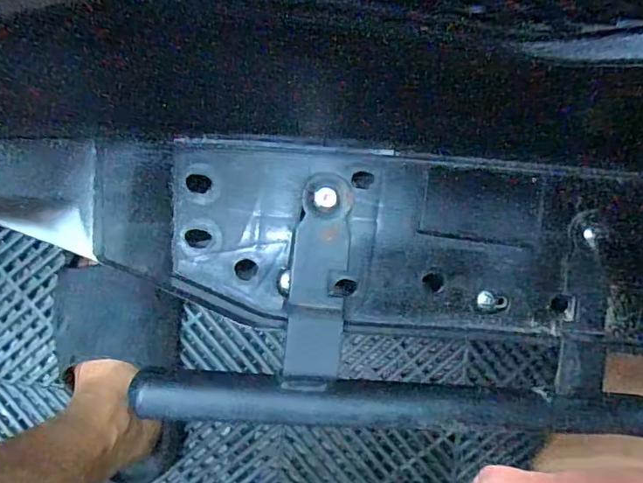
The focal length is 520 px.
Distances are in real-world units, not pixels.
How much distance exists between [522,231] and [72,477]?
0.37 metres

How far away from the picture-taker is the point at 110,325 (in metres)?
0.50

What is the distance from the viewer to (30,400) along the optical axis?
1.858ft

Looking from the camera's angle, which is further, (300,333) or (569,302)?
(569,302)

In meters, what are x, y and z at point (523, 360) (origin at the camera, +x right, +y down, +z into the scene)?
(0.115, 0.068, 0.304)

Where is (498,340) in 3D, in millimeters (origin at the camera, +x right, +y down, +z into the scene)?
(101, 57, 303)

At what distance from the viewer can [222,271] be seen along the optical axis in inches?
10.27

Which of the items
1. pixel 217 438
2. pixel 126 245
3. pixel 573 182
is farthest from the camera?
pixel 217 438

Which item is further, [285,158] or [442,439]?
[442,439]

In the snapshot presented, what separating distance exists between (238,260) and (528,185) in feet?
0.55

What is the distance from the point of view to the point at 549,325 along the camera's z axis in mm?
305

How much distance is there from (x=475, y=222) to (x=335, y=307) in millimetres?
95

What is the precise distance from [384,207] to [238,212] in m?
0.08

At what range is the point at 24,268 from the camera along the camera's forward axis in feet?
1.84

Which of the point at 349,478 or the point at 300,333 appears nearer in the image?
the point at 300,333

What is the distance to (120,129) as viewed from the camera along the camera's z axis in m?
0.23

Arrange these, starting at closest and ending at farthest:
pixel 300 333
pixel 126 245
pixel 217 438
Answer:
1. pixel 126 245
2. pixel 300 333
3. pixel 217 438

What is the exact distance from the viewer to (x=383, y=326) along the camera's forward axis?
285mm

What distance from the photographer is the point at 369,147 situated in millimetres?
279

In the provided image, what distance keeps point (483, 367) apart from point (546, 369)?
0.118 ft

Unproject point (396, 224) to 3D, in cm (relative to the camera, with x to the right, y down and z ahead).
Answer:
(4.0, -0.9, 28.4)

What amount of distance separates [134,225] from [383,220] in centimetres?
12.9

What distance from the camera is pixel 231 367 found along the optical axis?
275mm
